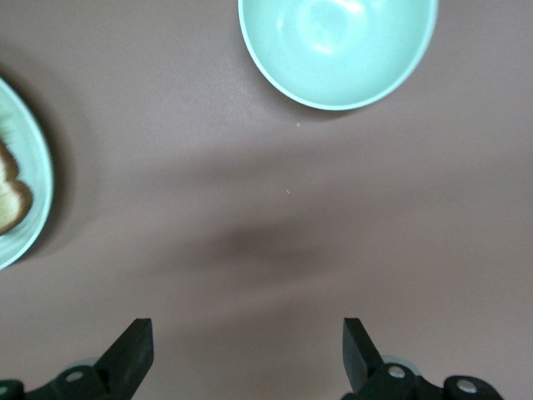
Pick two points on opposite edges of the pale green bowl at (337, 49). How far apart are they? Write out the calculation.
Real size ~ 12.6 cm
Opposite edges: (250, 55), (422, 55)
Size in pixels = 422 - 250 = 172 px
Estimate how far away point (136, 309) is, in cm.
31.9
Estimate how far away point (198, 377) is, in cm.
34.0
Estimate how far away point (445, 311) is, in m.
0.34
